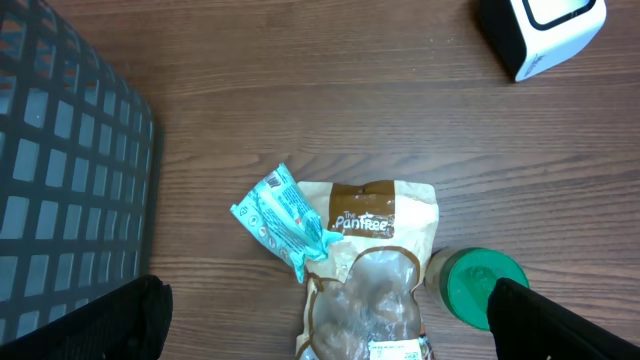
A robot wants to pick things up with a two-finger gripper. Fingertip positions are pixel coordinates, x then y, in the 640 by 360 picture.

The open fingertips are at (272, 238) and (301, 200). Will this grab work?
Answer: No

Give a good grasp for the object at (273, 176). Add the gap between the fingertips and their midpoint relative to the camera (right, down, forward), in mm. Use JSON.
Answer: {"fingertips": [[255, 251], [318, 194]], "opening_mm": 89, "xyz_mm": [-36, 45, 344]}

